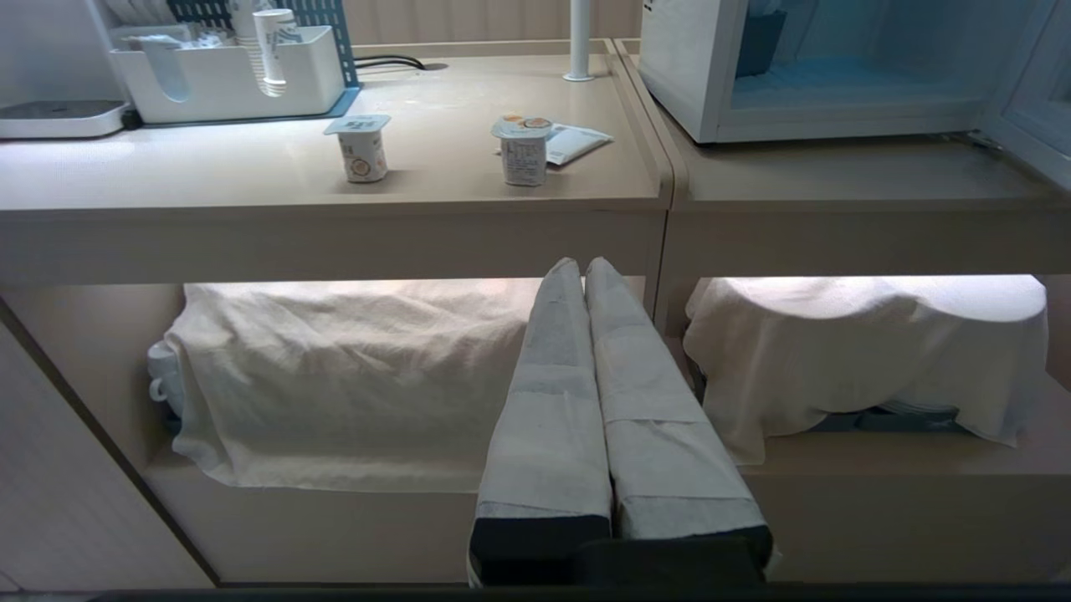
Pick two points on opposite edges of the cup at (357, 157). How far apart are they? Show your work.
Physical span ≈ 7.5 cm
Opposite edges: (357, 115), (357, 182)
Span in the image = 182 − 115 = 67 px
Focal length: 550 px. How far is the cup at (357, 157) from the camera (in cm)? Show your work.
Depth = focal length × physical span ÷ span in the image = 550 × 7.5 ÷ 67 = 61.6 cm
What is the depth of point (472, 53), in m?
1.12
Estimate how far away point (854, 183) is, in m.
0.60
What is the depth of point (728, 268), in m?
0.63
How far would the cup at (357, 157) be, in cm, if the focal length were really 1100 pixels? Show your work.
Depth = focal length × physical span ÷ span in the image = 1100 × 7.5 ÷ 67 = 123.1 cm
